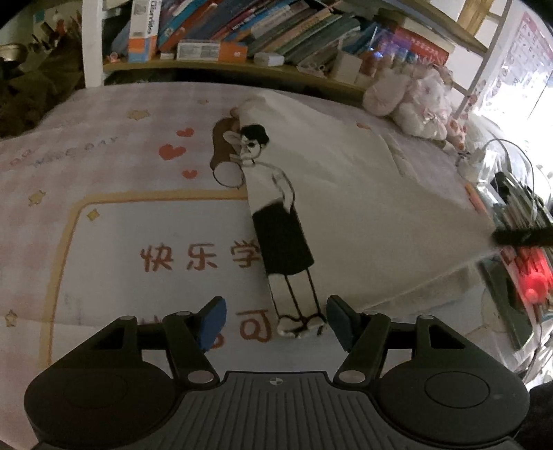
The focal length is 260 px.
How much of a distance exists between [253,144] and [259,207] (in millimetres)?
92

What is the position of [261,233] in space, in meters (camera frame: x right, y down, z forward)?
(-0.013, -0.004, 0.217)

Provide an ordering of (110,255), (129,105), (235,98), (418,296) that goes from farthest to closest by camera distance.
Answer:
(235,98)
(129,105)
(418,296)
(110,255)

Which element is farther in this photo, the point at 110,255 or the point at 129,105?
the point at 129,105

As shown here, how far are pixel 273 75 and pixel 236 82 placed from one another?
8.2 cm

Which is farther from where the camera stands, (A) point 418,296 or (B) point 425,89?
(B) point 425,89

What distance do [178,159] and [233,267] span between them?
150 millimetres

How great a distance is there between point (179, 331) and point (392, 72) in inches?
25.12

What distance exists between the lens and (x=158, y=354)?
144 millimetres

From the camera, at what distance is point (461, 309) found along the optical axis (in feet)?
0.749

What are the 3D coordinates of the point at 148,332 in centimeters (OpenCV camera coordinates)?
(-4.8, 3.5, 8.3)

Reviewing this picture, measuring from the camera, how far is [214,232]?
219mm

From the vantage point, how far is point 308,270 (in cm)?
20.2

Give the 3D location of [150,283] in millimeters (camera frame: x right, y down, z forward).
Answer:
(-95, 33, 177)

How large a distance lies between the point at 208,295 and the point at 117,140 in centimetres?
24.4

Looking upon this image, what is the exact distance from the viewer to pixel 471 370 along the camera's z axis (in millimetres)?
50

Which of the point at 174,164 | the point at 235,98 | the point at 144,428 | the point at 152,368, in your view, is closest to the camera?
the point at 144,428

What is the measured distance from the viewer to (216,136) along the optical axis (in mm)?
311

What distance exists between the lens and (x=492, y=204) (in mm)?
422

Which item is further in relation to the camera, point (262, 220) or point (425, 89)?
point (425, 89)

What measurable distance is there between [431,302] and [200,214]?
0.239m

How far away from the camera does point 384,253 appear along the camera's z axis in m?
0.222

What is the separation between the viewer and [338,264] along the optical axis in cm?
20.9
